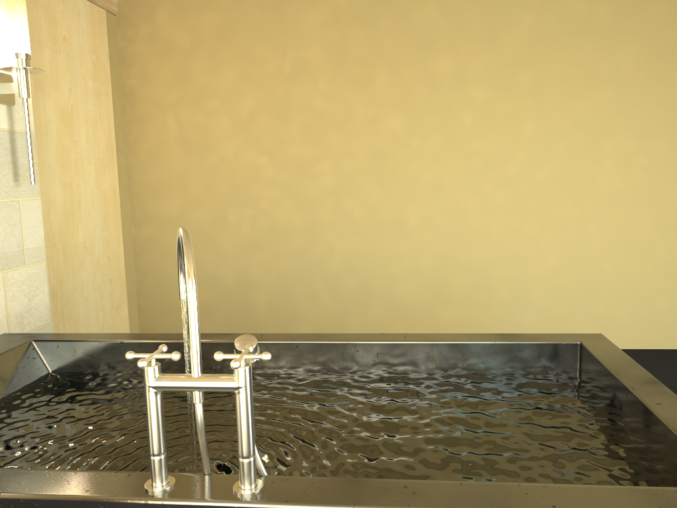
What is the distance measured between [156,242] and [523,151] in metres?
2.79

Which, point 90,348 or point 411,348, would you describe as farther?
point 90,348

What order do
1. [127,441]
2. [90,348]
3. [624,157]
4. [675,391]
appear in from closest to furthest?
[127,441] → [90,348] → [675,391] → [624,157]

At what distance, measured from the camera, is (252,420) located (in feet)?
3.35

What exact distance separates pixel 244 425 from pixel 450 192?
3.40 m

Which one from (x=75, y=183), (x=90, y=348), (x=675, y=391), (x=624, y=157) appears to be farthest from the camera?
(x=624, y=157)

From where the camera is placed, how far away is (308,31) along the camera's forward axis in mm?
4172

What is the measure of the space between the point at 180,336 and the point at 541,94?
3.10 metres

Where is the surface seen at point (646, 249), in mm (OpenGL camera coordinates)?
(2148, -28, -4091)

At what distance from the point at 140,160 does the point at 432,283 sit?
7.77 feet

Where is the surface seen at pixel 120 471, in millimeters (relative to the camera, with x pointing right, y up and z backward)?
(-414, -431, -1113)

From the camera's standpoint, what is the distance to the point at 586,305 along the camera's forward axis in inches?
165

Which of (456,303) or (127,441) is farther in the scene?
(456,303)

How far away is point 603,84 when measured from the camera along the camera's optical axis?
399 cm

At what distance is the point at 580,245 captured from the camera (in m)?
4.14

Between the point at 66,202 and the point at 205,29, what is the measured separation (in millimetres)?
1614

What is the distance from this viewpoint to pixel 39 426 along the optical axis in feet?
5.28

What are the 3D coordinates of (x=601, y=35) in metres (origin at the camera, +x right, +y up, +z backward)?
(1.78, 1.41, -3.96)

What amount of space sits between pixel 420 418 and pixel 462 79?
305 centimetres

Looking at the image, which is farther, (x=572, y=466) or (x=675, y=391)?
(x=675, y=391)

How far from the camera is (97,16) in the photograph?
402cm

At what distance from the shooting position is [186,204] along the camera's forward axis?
4.43m

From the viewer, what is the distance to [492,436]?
1462mm
